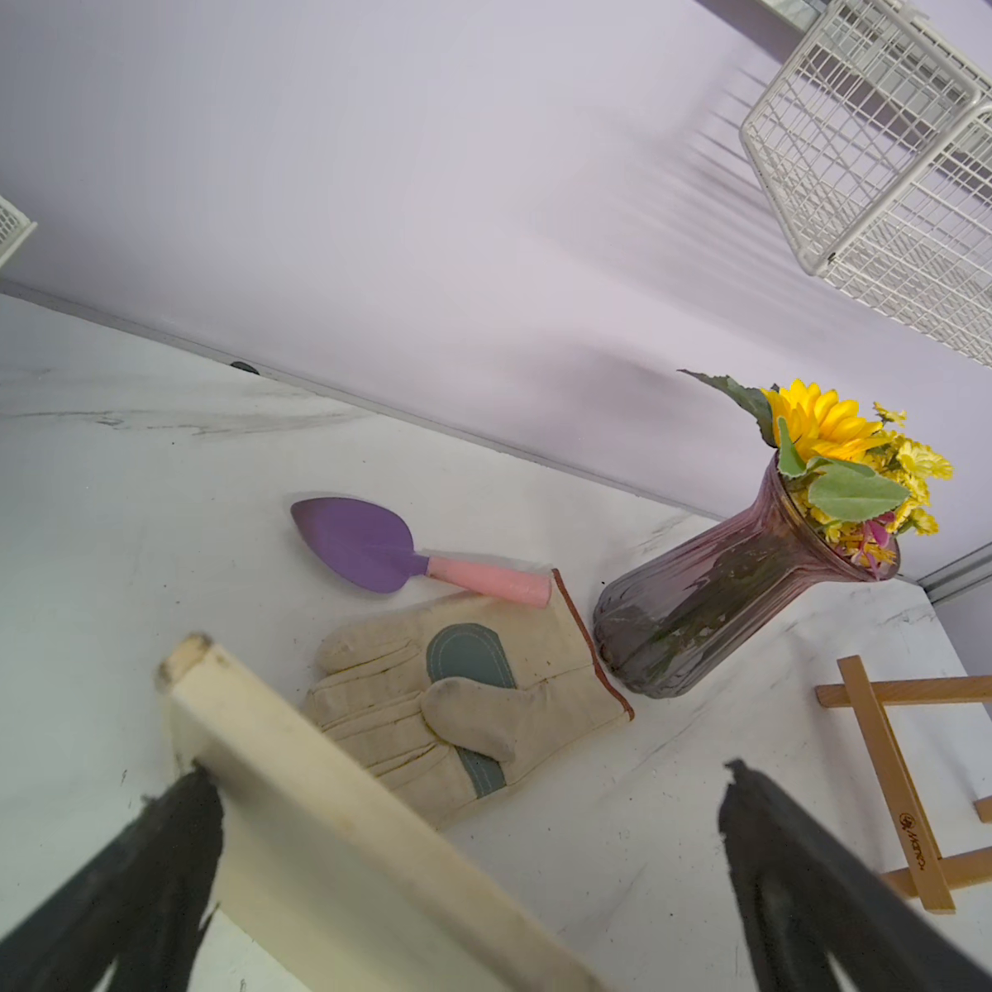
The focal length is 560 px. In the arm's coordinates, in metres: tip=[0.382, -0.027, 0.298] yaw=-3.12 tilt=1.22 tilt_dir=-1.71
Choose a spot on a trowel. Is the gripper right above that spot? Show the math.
Trowel: at (379, 549)
Where the gripper would land: (265, 939)
Error right in the image ~ 0.028 m
Error up in the image ~ 0.229 m
Image right, in the arm's axes = (cos(yaw), sin(yaw)) = (cos(-3.12), sin(-3.12)) = (-1.000, -0.022)
Image up, in the arm's axes = (-sin(yaw), cos(yaw)) = (0.022, -1.000)
Move = error right * image right + error up * image up = 0.028 * (-1.000, -0.022) + 0.229 * (0.022, -1.000) = (-0.023, -0.230) m
Target = tip + move = (0.382, -0.027) + (-0.023, -0.230) = (0.359, -0.257) m
Distance to move = sqrt((-0.023)**2 + (-0.230)**2) = 0.231 m
Lined up (within 0.02 m)? 0.231 >= 0.02, so no
